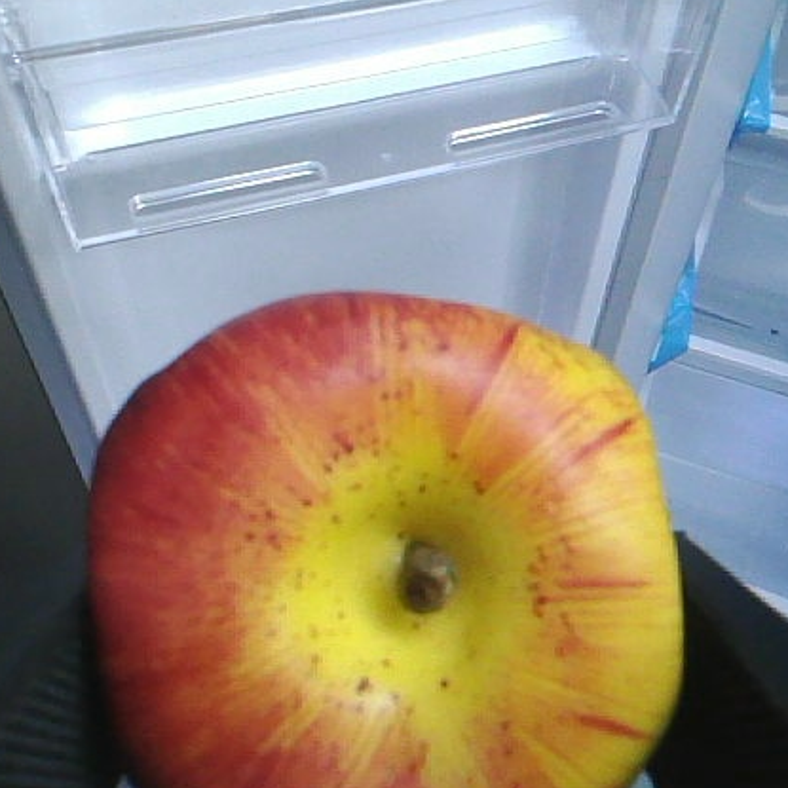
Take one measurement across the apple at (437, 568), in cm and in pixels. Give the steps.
Actual span ≈ 5.9 cm
Endpoints: (90, 568), (676, 568)
Span in pixels = 676 − 90 = 586 px
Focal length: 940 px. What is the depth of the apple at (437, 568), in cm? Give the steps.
Depth = focal length × actual span ÷ span in pixels = 940 × 5.9 ÷ 586 = 9.5 cm
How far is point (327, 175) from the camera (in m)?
0.396
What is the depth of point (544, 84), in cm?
44.3
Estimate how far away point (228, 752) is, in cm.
6.9
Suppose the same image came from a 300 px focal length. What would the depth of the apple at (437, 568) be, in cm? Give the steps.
Depth = focal length × actual span ÷ span in pixels = 300 × 5.9 ÷ 586 = 3.0 cm
